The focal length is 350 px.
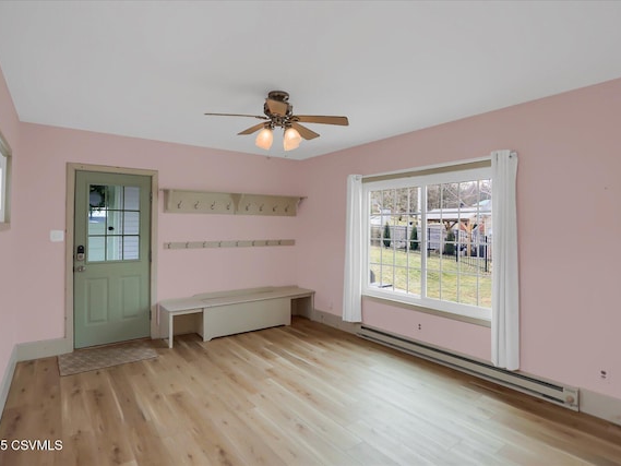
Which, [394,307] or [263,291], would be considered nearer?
[394,307]

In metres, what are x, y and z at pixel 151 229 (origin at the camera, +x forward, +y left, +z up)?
(4.51, 2.02, 0.04)

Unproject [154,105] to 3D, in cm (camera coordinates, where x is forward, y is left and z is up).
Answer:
(321, 141, 115)

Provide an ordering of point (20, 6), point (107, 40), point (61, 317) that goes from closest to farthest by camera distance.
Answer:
point (20, 6) → point (107, 40) → point (61, 317)

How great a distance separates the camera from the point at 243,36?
205 centimetres

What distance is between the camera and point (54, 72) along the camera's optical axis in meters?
2.56

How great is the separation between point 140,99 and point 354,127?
209 centimetres

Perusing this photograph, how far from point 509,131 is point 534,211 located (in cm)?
76

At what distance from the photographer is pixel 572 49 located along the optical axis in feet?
7.01

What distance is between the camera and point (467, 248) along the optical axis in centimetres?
359

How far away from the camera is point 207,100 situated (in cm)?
309

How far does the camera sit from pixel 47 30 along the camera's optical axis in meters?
2.02

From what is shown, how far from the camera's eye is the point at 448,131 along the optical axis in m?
3.65

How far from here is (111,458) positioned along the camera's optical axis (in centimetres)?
220

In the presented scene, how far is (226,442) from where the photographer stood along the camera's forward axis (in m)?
2.38

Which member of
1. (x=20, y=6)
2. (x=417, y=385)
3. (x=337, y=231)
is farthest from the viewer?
(x=337, y=231)

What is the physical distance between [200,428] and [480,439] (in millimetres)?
1967

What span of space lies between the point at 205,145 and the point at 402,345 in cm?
359

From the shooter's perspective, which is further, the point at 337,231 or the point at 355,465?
the point at 337,231

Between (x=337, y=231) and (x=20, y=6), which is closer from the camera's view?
(x=20, y=6)

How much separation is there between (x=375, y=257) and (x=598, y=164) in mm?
2508

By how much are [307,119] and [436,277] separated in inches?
89.4

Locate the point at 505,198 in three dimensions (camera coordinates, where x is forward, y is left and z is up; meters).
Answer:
(3.10, -1.73, 0.31)
